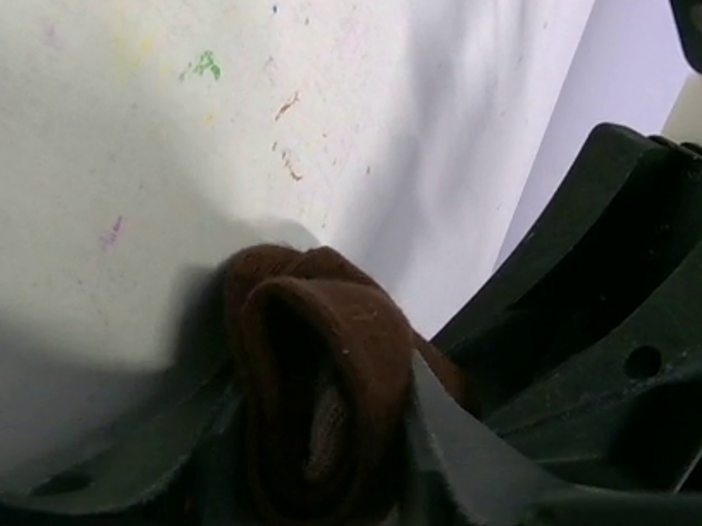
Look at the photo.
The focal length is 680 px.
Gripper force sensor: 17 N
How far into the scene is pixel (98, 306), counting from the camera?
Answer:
I'd estimate 10.1 cm.
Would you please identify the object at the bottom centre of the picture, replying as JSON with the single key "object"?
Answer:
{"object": "cloth"}
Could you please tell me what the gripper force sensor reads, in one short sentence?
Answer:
The gripper force sensor reads 17 N.
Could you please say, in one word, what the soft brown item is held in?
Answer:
Gripper
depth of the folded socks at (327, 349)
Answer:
Close to 11.9 cm.
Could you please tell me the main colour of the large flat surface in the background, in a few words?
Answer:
White, with small coloured marks
